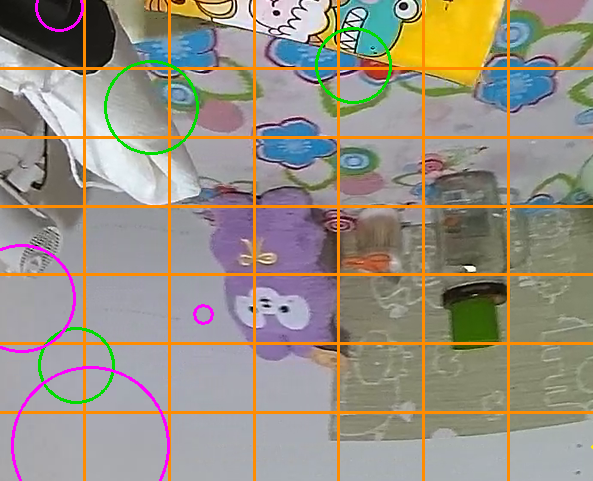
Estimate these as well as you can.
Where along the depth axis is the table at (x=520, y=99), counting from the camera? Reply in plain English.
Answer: I'd say 16.9 inches.
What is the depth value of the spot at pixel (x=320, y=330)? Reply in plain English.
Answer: Roughly 25.5 inches from the viewpoint.
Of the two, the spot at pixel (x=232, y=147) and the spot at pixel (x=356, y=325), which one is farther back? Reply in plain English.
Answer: That would be the spot at pixel (x=356, y=325).
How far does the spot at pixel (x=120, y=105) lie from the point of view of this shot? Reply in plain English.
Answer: About 4.9 inches.
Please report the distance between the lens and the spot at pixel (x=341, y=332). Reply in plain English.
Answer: Somewhere near 27.2 inches.
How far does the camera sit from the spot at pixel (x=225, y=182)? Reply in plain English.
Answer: About 23.7 inches from the camera.
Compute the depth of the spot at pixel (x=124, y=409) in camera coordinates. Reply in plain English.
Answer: Estimated at 29.1 inches.
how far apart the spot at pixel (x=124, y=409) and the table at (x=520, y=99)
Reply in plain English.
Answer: About 26.5 inches apart.
